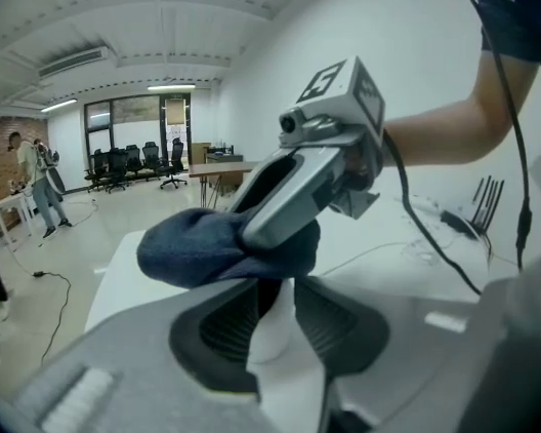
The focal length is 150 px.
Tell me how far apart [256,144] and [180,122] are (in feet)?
11.589

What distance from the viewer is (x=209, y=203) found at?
2423mm

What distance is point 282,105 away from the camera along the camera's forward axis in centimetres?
145.5

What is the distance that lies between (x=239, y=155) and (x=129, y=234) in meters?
2.631

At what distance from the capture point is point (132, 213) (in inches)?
77.56

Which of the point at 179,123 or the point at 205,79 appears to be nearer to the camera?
the point at 205,79

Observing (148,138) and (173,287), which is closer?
(173,287)

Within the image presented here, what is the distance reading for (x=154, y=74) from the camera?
238.6 centimetres

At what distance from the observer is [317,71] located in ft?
3.152

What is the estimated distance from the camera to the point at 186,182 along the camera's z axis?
11.175ft

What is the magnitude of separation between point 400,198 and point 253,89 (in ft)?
7.861

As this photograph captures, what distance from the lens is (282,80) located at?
4.419ft

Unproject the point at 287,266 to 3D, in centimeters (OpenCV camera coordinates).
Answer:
(1.2, 3.5, 10.8)

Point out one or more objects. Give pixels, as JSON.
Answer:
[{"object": "cloth", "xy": [203, 247]}]

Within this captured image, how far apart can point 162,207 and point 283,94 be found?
7.964 ft

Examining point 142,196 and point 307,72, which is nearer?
point 307,72

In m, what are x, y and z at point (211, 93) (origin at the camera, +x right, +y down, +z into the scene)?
(-1.794, -3.656, 3.660)

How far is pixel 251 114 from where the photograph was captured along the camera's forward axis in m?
2.086
